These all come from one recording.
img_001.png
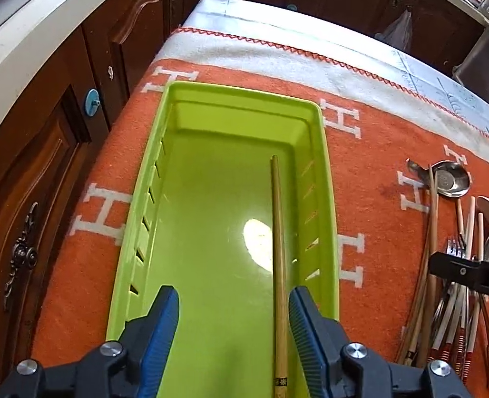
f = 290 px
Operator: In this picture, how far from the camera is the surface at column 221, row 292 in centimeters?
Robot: 18.0cm
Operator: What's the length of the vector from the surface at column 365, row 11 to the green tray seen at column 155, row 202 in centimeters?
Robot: 111.7cm
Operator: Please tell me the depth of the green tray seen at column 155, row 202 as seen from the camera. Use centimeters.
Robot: 19.1cm
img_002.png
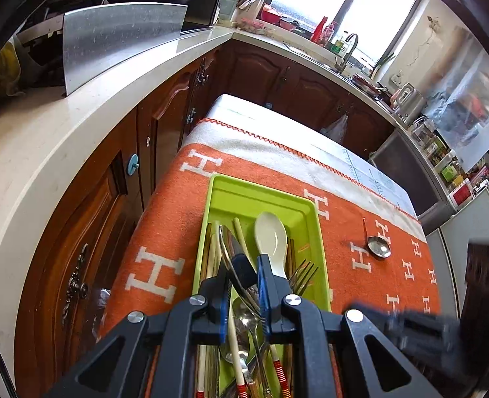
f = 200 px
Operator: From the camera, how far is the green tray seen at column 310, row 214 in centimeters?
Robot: 21.4cm
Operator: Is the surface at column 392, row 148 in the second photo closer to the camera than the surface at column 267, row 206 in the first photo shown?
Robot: no
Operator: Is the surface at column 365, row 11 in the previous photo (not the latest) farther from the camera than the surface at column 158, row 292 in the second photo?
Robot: yes
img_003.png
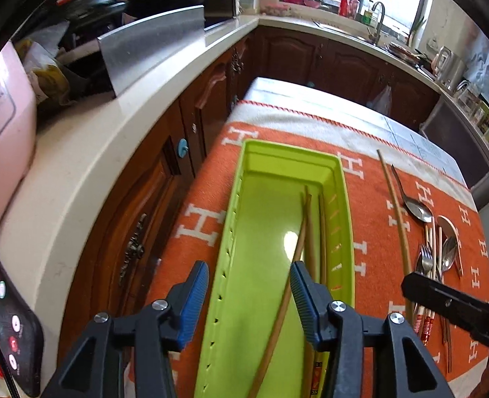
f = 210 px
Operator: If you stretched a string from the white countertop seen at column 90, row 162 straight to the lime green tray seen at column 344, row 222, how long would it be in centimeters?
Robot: 24.5cm
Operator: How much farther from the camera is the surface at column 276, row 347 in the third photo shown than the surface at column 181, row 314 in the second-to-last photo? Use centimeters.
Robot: 8.6cm
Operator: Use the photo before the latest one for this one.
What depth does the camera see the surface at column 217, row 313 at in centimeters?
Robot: 7.1cm
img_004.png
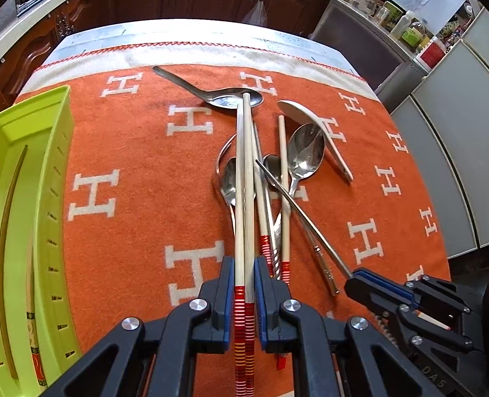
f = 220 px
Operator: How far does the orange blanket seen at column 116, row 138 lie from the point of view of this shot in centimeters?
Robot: 18.0cm
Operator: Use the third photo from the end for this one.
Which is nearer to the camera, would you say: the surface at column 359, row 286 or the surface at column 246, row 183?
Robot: the surface at column 246, row 183
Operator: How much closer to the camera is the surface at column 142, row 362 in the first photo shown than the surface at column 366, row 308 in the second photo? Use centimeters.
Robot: 5.9cm
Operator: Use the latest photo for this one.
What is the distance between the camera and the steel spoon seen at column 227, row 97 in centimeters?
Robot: 23.1cm
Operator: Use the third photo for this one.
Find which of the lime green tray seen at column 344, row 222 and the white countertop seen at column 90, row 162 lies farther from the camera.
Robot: the lime green tray
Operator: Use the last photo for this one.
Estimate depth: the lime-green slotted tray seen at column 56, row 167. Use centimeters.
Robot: 13.0cm
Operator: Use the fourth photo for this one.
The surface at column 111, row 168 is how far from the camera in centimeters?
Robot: 16.7cm
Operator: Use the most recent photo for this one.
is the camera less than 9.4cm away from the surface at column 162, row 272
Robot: no
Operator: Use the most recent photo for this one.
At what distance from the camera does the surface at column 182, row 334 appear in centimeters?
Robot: 6.0cm
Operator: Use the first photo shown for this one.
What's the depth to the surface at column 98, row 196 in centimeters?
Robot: 19.8cm
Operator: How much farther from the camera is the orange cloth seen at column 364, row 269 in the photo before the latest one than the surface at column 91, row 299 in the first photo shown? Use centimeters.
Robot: 3.7cm
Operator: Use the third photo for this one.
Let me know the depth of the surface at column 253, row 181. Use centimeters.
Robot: 25.2cm
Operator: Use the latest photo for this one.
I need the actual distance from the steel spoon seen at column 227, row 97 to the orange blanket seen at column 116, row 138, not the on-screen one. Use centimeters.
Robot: 12.8cm
